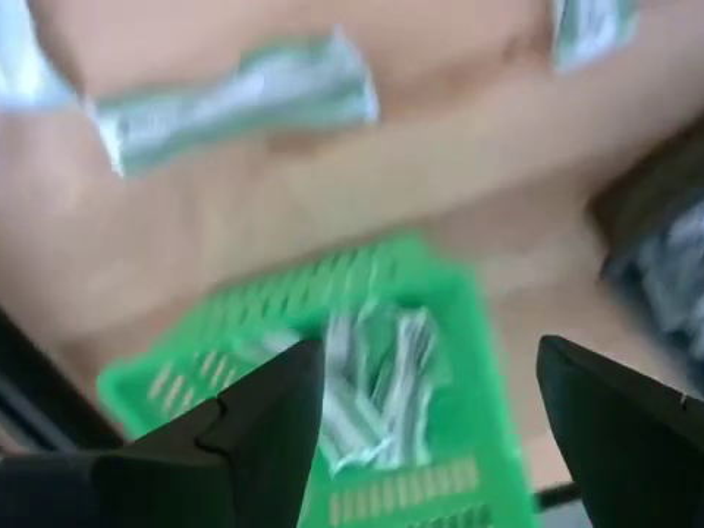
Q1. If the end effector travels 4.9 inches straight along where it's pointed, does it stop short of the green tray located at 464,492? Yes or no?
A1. no

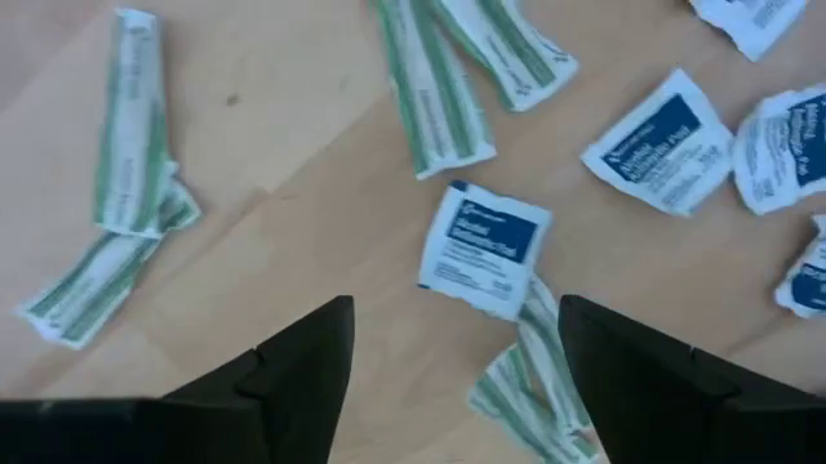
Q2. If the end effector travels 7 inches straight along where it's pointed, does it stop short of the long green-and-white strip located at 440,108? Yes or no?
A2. no

